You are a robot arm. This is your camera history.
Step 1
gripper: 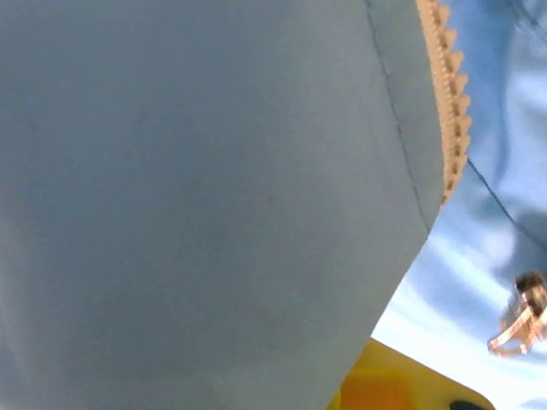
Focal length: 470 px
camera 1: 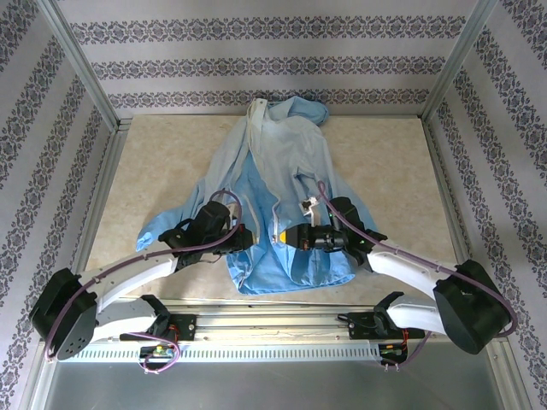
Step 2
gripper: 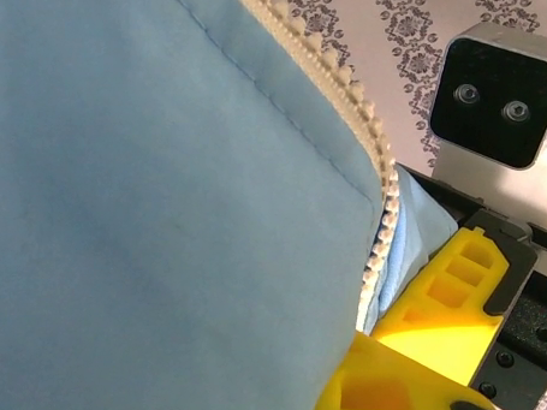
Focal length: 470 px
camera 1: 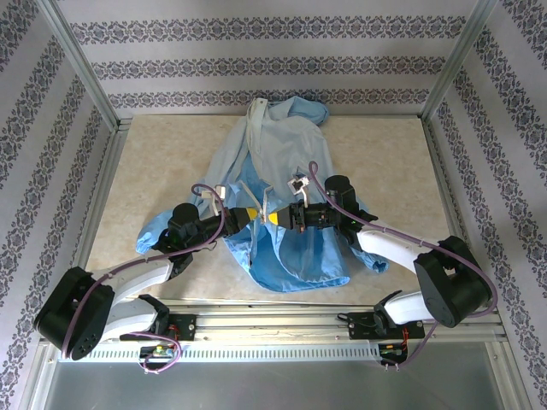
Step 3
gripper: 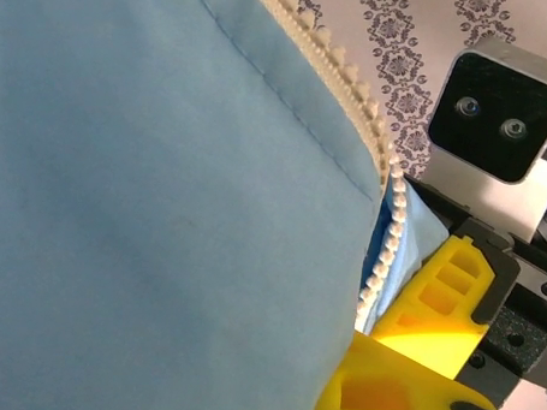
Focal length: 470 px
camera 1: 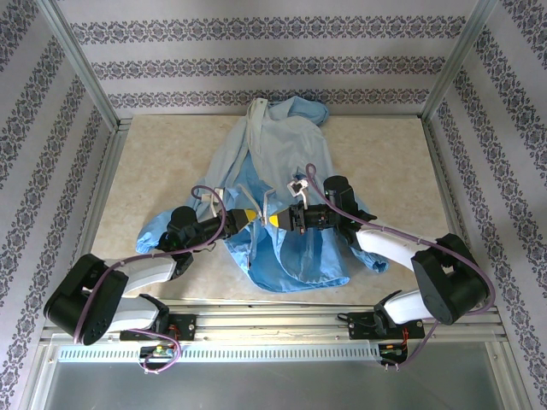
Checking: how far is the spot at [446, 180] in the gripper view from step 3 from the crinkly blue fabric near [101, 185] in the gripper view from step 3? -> 176 millimetres.
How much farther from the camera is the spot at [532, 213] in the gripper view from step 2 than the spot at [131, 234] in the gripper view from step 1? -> 118 millimetres.
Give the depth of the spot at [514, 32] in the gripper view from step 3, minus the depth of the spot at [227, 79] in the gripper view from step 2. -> 587 millimetres.
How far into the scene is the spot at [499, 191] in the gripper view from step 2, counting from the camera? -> 186 millimetres.
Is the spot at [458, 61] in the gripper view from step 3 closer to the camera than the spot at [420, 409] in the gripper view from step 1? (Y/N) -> N.
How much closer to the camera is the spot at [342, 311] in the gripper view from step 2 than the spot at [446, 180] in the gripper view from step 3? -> 130 millimetres.
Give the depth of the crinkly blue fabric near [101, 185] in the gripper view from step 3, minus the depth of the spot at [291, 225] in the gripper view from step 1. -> -21 millimetres.
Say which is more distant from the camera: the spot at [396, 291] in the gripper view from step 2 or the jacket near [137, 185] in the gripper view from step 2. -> The spot at [396, 291] in the gripper view from step 2.
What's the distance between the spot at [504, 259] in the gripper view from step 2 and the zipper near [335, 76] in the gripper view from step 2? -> 105 millimetres.
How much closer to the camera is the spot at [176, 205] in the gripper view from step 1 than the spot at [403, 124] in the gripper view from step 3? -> 650 millimetres.
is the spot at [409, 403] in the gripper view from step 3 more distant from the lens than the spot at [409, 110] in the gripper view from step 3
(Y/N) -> N.
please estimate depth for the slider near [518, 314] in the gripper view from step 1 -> 121 millimetres.
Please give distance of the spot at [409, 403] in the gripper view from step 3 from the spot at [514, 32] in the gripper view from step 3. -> 724 millimetres.
